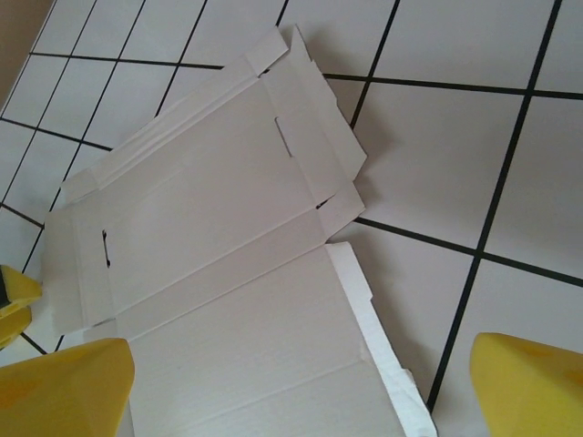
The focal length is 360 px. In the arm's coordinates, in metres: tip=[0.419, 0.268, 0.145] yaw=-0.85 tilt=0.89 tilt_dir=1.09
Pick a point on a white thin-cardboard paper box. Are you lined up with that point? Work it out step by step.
White thin-cardboard paper box: pixel (246, 318)
Going straight down, the gripper lands at: (392, 351)
Error right in the picture ≈ -0.097 m
Error up in the picture ≈ 0.024 m
Picture right, in the arm's axes = (cos(yaw), sin(yaw)) = (cos(-0.85), sin(-0.85)) = (0.660, -0.751)
Picture up, in the arm's axes = (-sin(yaw), cos(yaw)) = (0.751, 0.660)
Move = error right × picture right + error up × picture up = -0.097 × (0.660, -0.751) + 0.024 × (0.751, 0.660) = (-0.046, 0.089) m
Target = tip + move = (0.419, 0.268) + (-0.046, 0.089) = (0.373, 0.357) m
Distance to move = √((-0.046)² + 0.089²) = 0.100 m
Lined up (within 0.02 m)? 0.100 ≥ 0.02, so no
